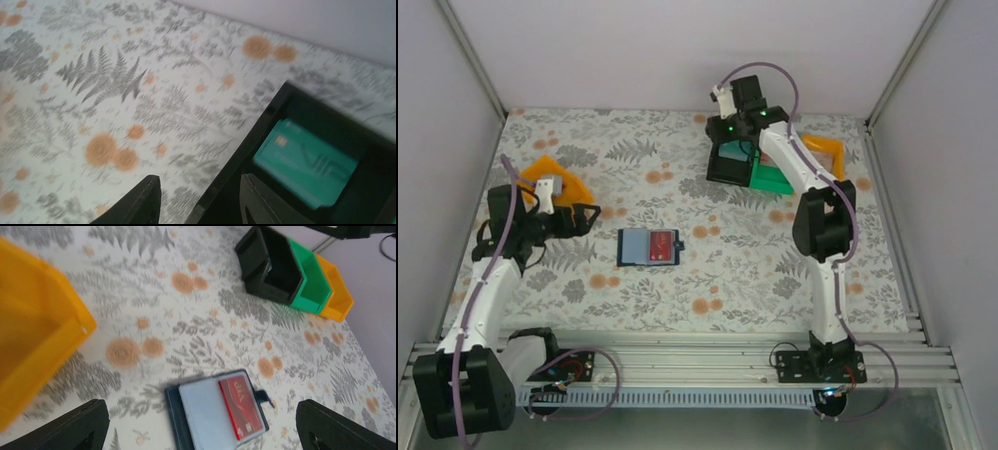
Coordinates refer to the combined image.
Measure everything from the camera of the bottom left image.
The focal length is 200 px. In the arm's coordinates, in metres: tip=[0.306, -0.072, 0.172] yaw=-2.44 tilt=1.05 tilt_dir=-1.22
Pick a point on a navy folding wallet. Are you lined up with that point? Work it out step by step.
Navy folding wallet: pixel (196, 405)
Spot straight below the gripper: (126, 434)
Error right in the picture ~ 0.077 m
Error up in the picture ~ 0.034 m
Picture right, in the arm's axes = (cos(yaw), sin(yaw)) = (cos(-2.44), sin(-2.44)) = (-0.764, -0.645)
Picture up, in the arm's axes = (-sin(yaw), cos(yaw)) = (0.645, -0.764)
Move = error right * picture right + error up * picture up = 0.077 * (-0.764, -0.645) + 0.034 * (0.645, -0.764) = (-0.037, -0.076) m
Target = tip + move = (0.306, -0.072) + (-0.037, -0.076) = (0.269, -0.148) m
Distance to move = sqrt((-0.037)**2 + (-0.076)**2) = 0.085 m
Lined up (within 0.02 m)? 0.085 >= 0.02, so no
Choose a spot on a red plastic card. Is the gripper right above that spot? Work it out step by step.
Red plastic card: pixel (238, 405)
Spot straight below the gripper: (126, 434)
Error right in the picture ~ 0.153 m
Error up in the picture ~ 0.043 m
Picture right, in the arm's axes = (cos(yaw), sin(yaw)) = (cos(-2.44), sin(-2.44)) = (-0.764, -0.645)
Picture up, in the arm's axes = (-sin(yaw), cos(yaw)) = (0.645, -0.764)
Move = error right * picture right + error up * picture up = 0.153 * (-0.764, -0.645) + 0.043 * (0.645, -0.764) = (-0.089, -0.132) m
Target = tip + move = (0.306, -0.072) + (-0.089, -0.132) = (0.217, -0.204) m
Distance to move = sqrt((-0.089)**2 + (-0.132)**2) = 0.159 m
Lined up (within 0.02 m)? 0.159 >= 0.02, so no
